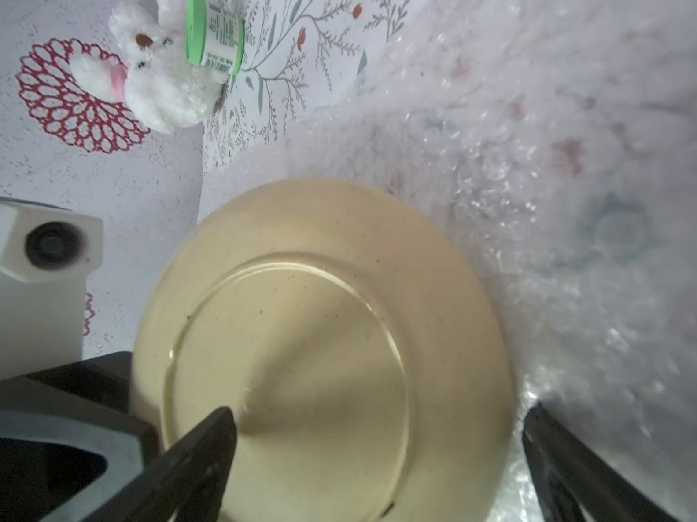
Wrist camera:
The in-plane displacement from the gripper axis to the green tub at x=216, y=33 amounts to 191 mm to the left and 154 mm up.
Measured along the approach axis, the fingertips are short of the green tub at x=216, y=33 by 345 mm.
